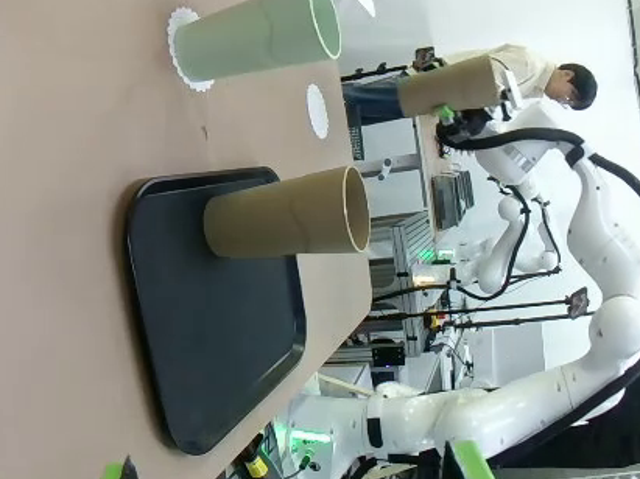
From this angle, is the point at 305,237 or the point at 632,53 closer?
the point at 305,237

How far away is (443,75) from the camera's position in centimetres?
87.7

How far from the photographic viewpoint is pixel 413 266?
2.62 metres

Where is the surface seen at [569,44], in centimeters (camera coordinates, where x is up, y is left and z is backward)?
(119.8, -151.6, -307.3)

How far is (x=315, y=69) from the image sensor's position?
0.98m

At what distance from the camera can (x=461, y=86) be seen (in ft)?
2.84

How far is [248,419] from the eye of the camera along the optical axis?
0.61m

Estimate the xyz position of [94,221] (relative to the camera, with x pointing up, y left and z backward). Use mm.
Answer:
(15, 178, -423)

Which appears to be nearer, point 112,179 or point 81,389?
point 81,389

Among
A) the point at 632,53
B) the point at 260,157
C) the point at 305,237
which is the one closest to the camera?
the point at 305,237

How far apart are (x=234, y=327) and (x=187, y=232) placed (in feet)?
0.42

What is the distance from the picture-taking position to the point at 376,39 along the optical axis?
336.5cm

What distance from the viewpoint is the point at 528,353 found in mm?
2496

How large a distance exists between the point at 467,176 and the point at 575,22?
121.9cm

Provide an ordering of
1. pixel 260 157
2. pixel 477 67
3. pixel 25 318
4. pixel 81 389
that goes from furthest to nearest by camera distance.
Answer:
pixel 477 67
pixel 260 157
pixel 81 389
pixel 25 318

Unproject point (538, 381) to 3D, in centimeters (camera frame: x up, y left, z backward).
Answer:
(-24.8, -38.7, -92.6)

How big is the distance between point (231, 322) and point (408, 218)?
246.9cm

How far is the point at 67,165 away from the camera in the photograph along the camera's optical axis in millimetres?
399

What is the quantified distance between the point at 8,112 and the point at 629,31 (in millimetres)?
3580

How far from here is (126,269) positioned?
1.500ft

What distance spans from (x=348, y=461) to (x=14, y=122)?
2.892 ft

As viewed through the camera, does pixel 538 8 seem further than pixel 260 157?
Yes

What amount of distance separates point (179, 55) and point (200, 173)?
12.9 centimetres
